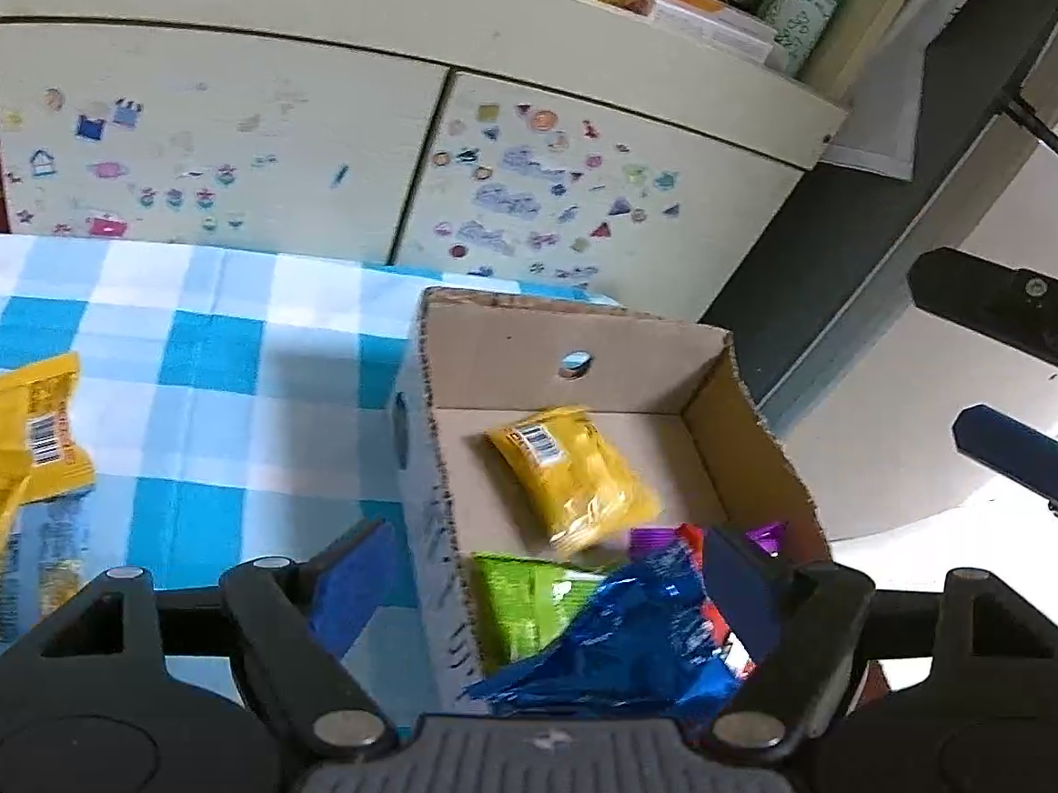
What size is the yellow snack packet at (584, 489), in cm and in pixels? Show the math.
Physical size ≈ 7.6 cm
Opposite edges: (539, 413), (613, 538)
Apparent size = √((613 − 539)² + (538 − 413)²) = 145 px
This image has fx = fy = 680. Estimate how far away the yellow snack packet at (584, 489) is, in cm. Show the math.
Depth = focal length × physical size / apparent size = 680 × 7.6 / 145 = 35.6 cm
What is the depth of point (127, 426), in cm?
28.8
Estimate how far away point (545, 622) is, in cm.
28.1
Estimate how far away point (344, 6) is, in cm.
29.6
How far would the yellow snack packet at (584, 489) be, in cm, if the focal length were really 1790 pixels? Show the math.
Depth = focal length × physical size / apparent size = 1790 × 7.6 / 145 = 93.8 cm
